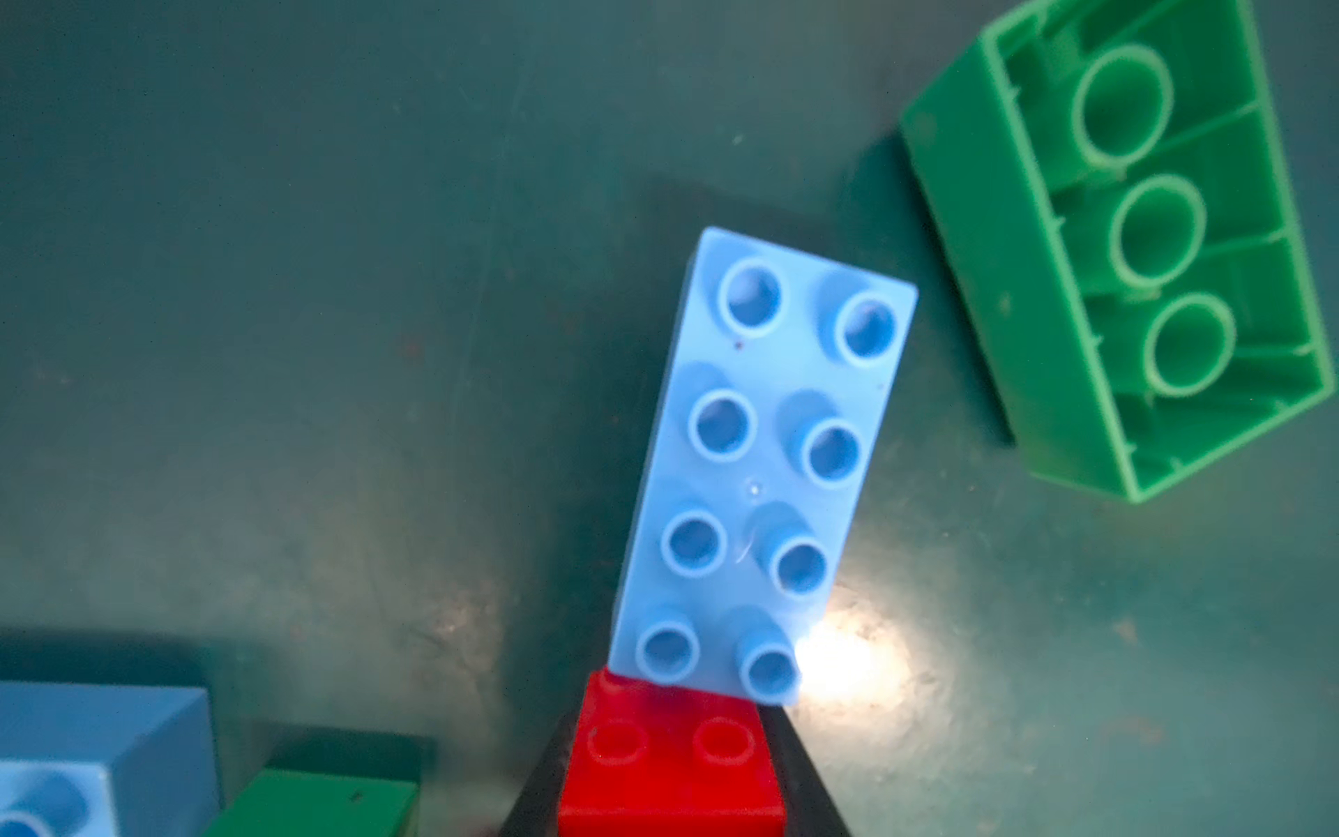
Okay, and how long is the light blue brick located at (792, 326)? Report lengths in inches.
2.4 in
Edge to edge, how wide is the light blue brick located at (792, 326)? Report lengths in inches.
1.2 in
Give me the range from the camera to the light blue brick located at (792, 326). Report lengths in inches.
2.5 in
